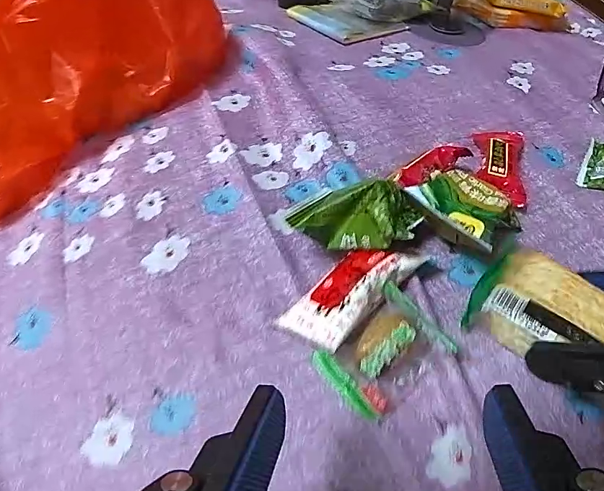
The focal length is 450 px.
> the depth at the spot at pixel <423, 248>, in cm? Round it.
The spot at pixel <423, 248> sits about 22 centimetres away.
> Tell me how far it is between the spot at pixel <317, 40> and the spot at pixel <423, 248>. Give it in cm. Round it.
It comes to 26 centimetres.
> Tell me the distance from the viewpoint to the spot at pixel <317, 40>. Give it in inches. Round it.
About 15 inches.
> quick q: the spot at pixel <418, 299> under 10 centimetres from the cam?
No.
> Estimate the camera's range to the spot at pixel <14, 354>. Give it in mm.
The camera is 196 millimetres from the spot at pixel <14, 354>.
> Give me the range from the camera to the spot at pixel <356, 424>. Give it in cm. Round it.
About 17 centimetres from the camera.
